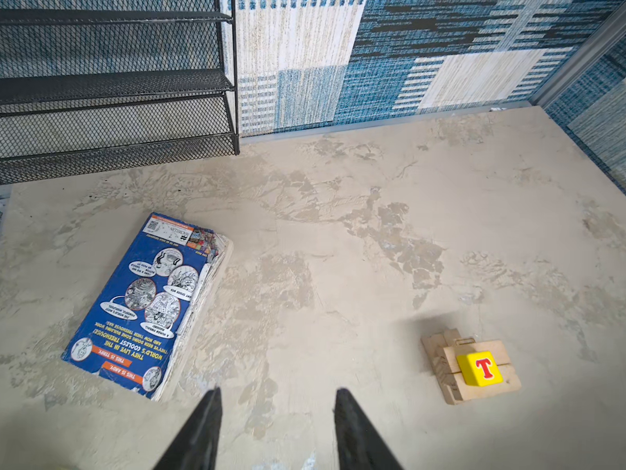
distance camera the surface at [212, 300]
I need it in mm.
349
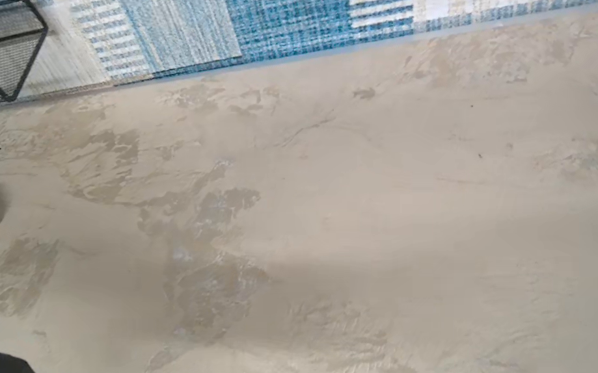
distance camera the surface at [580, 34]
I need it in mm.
448
